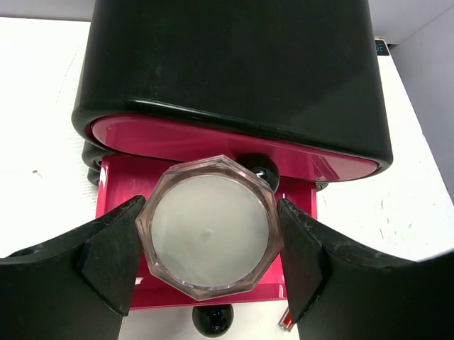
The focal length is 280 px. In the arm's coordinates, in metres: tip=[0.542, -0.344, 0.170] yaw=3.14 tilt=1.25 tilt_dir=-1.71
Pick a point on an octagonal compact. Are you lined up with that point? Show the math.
Octagonal compact: at (209, 226)
Going straight down, the gripper lands at: (211, 203)
Gap right in the picture ≈ -0.008 m
Gap up in the picture ≈ -0.015 m
Picture right, in the arm's axes = (cos(yaw), sin(yaw)) = (cos(3.14), sin(3.14)) = (-1.000, 0.002)
Picture up, in the arm's axes = (-sin(yaw), cos(yaw)) = (-0.002, -1.000)
Move = gap right × picture right + gap up × picture up = -0.008 × (-1.000, 0.002) + (-0.015) × (-0.002, -1.000) = (0.008, 0.015) m
Goal = tip + move = (0.542, -0.344) + (0.008, 0.015) = (0.550, -0.329) m
Length of the move = √(0.008² + 0.015²) = 0.017 m
Lined up (within 0.02 m)? 0.017 < 0.02, so yes
